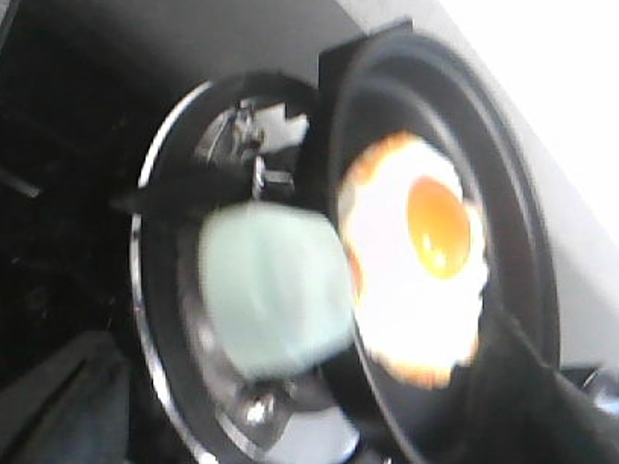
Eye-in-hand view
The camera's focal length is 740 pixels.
For this image, determine the depth of the spot at pixel (257,91). Use cm.
=> 31.3 centimeters.
How far is the spot at pixel (539,304) from me, looking through this camera, in cm?
=> 33.2 centimeters.
If you measured straight from the spot at pixel (64,352) to the spot at pixel (257,91) with a ruler, what would you get, in cm?
=> 22.5 centimeters.
Compare the depth of the spot at pixel (569,103) and the spot at pixel (29,249). Which is farther?
=> The spot at pixel (569,103).
